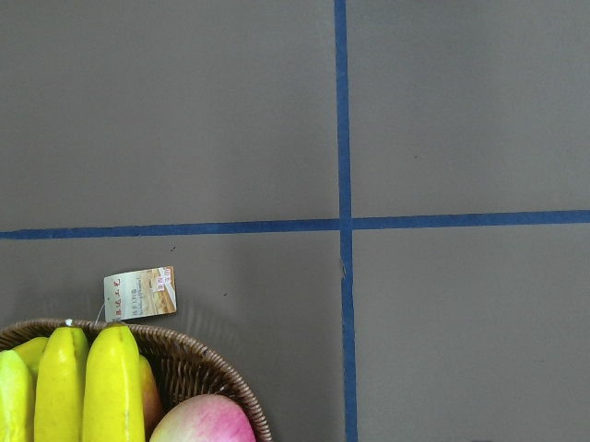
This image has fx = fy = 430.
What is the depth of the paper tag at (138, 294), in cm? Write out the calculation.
Real size ≈ 4.2 cm
Edges: (135, 270), (142, 316)
Size in the image = √((142 − 135)² + (316 − 270)²) = 47 px
Distance = focal length × real size / size in the image = 430 × 4.2 / 47 = 38.4 cm
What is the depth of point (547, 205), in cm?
33.6
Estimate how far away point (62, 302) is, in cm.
41.1
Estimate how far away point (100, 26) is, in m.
0.416
